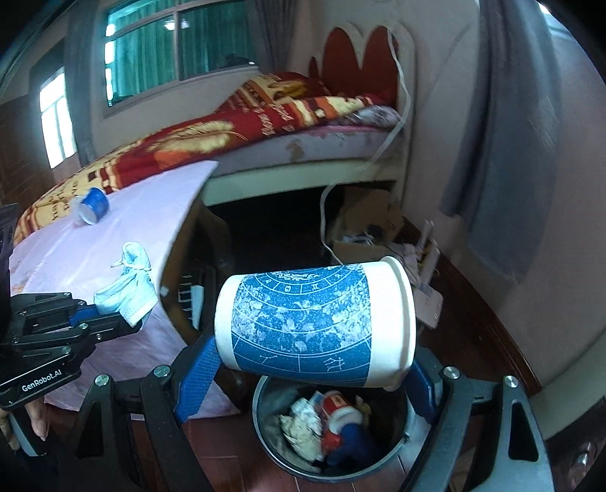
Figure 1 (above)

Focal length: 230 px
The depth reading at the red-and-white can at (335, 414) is 37 cm.
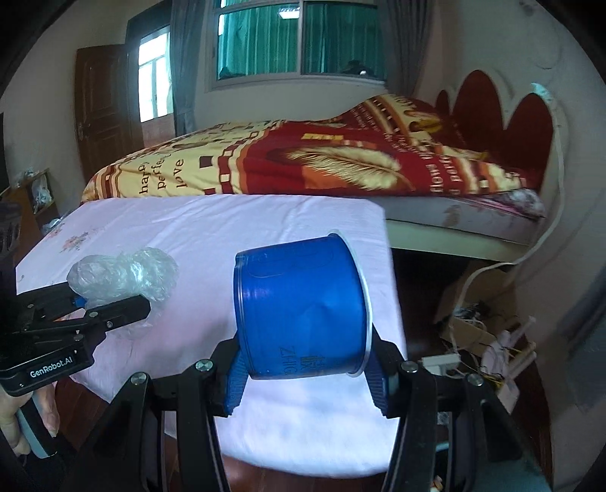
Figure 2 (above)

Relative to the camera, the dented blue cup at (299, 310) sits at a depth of 9 cm.
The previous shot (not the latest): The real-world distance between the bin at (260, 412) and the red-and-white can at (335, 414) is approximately 17 cm.
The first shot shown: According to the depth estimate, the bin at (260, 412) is 28 cm from the camera.
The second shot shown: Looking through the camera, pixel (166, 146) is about 92 cm away.
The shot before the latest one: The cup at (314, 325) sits 9 cm from the camera.
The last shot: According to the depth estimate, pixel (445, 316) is 70 cm from the camera.
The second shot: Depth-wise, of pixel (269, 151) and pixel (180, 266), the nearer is pixel (180, 266).
